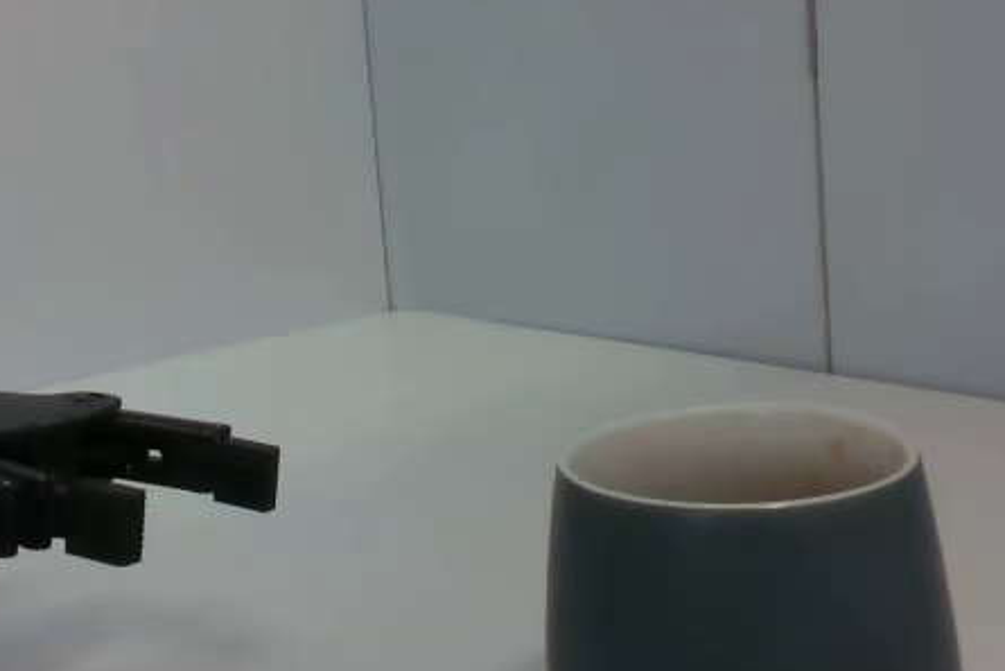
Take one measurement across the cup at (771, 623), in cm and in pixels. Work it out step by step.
True size: about 8.6 cm
Edges: (549, 623), (951, 623)
Size in pixels = 951 - 549 = 402 px
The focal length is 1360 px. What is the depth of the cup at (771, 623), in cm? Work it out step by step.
Depth = focal length * true size / size in pixels = 1360 * 8.6 / 402 = 29.1 cm
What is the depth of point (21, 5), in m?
0.896
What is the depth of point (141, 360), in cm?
97.0
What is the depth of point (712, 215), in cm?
78.5
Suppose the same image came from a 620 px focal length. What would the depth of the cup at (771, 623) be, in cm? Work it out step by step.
Depth = focal length * true size / size in pixels = 620 * 8.6 / 402 = 13.3 cm
